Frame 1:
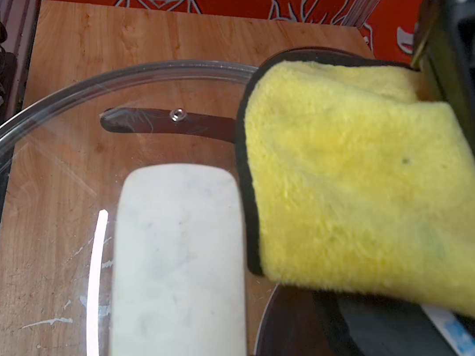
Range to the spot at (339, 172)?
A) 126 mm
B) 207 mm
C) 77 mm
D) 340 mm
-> A) 126 mm
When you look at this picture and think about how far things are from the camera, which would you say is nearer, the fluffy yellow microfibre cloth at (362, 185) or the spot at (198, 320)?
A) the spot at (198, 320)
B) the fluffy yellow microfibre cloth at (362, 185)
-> A) the spot at (198, 320)
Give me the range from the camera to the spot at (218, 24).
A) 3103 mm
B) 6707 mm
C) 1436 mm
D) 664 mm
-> D) 664 mm
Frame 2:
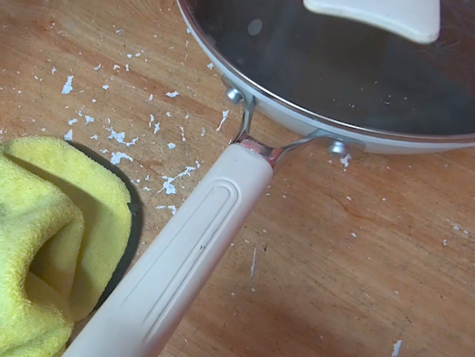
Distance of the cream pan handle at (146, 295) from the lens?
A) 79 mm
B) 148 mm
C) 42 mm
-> B) 148 mm
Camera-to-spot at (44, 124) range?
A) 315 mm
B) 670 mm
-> A) 315 mm
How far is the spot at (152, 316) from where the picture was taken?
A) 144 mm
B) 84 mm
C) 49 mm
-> A) 144 mm
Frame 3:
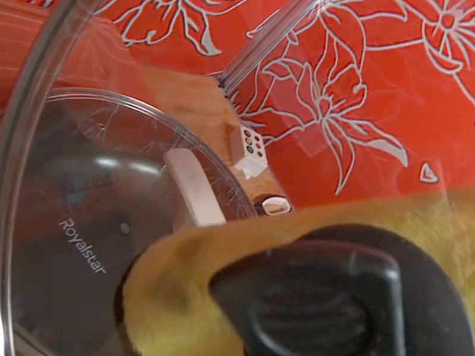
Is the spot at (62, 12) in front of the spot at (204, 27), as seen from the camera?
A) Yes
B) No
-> A) Yes
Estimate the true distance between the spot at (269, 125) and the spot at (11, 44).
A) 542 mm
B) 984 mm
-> A) 542 mm
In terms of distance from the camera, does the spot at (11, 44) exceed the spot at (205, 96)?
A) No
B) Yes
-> A) No
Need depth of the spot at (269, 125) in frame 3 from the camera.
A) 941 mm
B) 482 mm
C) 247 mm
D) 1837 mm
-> A) 941 mm
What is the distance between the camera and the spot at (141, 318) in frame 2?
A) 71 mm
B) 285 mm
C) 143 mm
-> C) 143 mm
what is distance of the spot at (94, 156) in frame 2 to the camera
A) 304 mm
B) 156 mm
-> A) 304 mm
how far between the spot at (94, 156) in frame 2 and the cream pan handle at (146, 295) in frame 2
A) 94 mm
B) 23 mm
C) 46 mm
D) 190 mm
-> D) 190 mm
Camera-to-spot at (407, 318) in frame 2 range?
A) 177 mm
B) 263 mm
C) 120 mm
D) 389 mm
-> B) 263 mm
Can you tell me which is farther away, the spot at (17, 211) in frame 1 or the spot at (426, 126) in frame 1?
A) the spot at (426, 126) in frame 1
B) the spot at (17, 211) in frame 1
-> B) the spot at (17, 211) in frame 1
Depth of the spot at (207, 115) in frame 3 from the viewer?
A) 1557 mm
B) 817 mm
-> B) 817 mm
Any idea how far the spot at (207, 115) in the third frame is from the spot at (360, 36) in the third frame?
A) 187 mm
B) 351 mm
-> B) 351 mm
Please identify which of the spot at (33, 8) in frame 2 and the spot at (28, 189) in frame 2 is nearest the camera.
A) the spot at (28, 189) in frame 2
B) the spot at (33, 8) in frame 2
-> A) the spot at (28, 189) in frame 2
